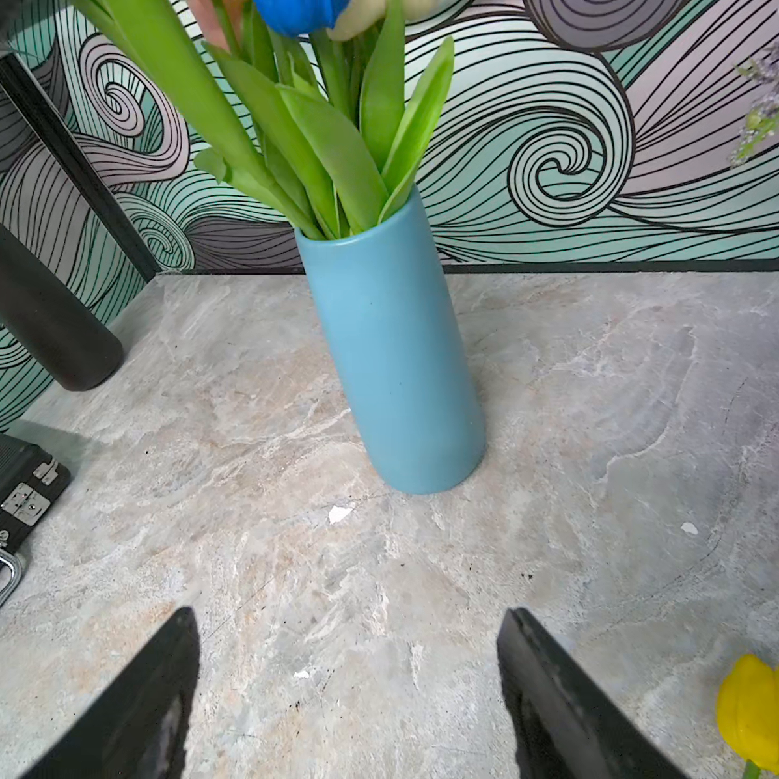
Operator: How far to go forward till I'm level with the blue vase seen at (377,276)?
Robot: Around 16.9 cm
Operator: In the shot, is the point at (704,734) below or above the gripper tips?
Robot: Below
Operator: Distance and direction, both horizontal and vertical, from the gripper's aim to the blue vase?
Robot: Right 1.7 cm, up 3.2 cm
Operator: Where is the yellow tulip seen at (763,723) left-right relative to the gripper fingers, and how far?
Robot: Right 20.0 cm
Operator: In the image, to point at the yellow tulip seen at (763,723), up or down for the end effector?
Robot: Down
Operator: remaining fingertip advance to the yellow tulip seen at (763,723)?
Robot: Around 5.8 cm
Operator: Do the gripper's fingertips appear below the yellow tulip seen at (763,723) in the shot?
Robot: No
